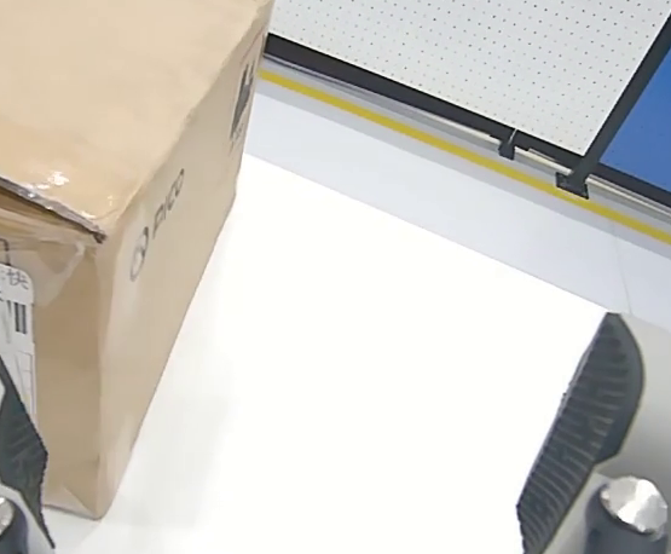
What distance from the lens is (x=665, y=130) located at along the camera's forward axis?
2.281m

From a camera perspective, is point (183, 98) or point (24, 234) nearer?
point (24, 234)

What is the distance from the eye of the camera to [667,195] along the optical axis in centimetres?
240.9

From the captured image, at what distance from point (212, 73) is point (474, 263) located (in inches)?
11.84

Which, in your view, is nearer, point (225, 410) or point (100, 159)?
point (100, 159)

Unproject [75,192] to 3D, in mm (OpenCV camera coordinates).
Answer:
(-77, -22, 168)

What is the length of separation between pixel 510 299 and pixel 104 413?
13.45 inches

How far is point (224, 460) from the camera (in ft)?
0.988

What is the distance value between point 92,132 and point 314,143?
73.85 inches

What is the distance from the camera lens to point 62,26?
227mm

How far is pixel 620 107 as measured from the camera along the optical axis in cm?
227.5

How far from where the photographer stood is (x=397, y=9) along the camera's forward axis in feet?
7.554

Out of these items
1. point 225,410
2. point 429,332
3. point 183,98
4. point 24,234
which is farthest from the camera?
point 429,332

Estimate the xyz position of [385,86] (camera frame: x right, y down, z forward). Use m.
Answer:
(0.195, -0.769, 2.481)

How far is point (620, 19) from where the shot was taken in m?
2.118

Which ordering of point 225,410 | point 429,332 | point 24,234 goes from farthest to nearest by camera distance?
point 429,332, point 225,410, point 24,234

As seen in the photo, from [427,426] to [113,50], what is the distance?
0.866 ft

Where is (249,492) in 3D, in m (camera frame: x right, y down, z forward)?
(-0.045, 0.114, 0.292)

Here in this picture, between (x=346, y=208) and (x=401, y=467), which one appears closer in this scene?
(x=401, y=467)

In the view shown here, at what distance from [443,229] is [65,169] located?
1708mm

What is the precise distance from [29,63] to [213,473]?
204 mm

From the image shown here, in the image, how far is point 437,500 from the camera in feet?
1.041

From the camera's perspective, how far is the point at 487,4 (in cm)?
220.8
